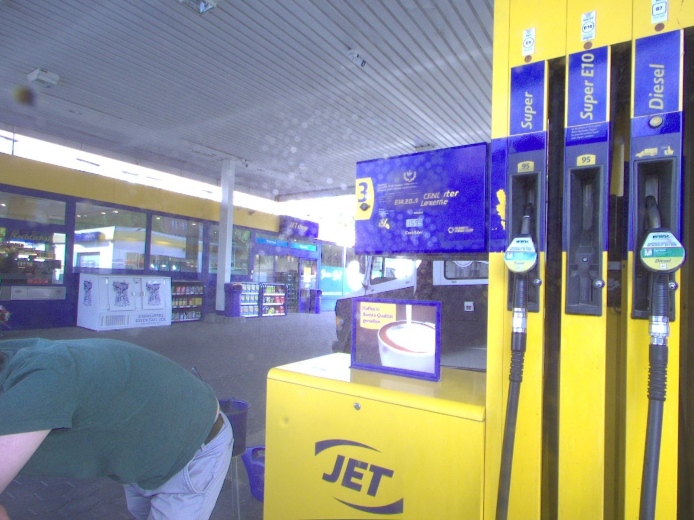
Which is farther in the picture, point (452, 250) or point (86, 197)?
point (86, 197)

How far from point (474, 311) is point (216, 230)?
12.0 meters

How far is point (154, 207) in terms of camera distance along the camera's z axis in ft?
37.2

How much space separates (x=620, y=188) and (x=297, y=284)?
18628mm

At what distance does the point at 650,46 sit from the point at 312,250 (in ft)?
53.5

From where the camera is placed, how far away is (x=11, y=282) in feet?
32.1

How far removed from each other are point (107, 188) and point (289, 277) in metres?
9.66

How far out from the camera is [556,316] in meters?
4.75

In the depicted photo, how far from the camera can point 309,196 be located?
55.5 ft

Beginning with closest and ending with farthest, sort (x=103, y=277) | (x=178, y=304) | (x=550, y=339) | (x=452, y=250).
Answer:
(x=452, y=250) → (x=550, y=339) → (x=103, y=277) → (x=178, y=304)

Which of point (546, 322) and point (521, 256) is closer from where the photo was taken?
point (521, 256)

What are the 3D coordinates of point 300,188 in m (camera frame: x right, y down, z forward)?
(-1.75, -2.60, 16.15)

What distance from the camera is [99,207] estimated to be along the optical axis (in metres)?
11.1

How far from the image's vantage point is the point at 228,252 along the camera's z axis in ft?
40.9

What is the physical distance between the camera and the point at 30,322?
29.8ft

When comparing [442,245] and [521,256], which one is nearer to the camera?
[521,256]

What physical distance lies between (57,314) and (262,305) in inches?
231

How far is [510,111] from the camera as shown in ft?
3.88

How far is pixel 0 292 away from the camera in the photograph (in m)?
8.36

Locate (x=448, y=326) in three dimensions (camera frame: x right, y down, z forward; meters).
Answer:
(1.31, 0.83, 5.45)

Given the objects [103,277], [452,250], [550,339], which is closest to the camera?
[452,250]

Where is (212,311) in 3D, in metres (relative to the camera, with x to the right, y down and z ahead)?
(-4.13, 1.53, 13.04)

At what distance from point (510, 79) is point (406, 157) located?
474 mm
